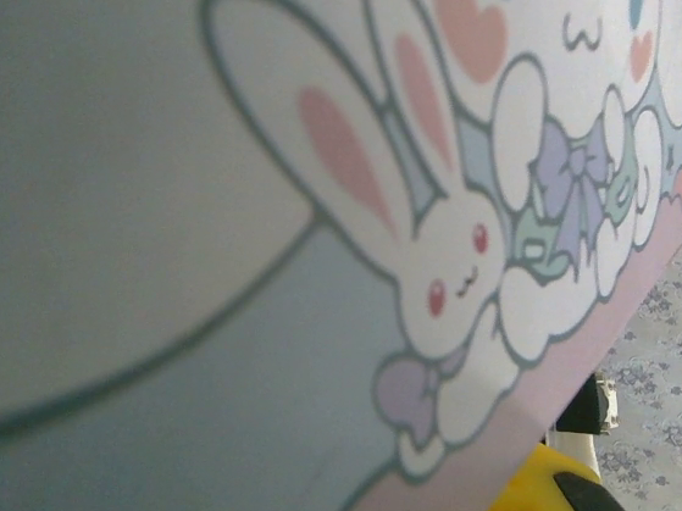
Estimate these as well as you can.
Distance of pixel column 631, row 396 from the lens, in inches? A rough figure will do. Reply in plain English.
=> Seen from the camera, pixel column 631, row 396 lies at a depth of 25 inches.
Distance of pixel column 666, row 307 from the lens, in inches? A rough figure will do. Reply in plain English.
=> Seen from the camera, pixel column 666, row 307 lies at a depth of 26 inches.
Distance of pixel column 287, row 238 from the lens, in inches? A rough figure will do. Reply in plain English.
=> Seen from the camera, pixel column 287, row 238 lies at a depth of 2 inches.
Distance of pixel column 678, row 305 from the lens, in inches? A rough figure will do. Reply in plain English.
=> Seen from the camera, pixel column 678, row 305 lies at a depth of 25 inches.
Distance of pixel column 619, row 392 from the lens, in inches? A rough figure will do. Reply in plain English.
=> Seen from the camera, pixel column 619, row 392 lies at a depth of 25 inches.
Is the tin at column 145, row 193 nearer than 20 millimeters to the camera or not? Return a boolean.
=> false
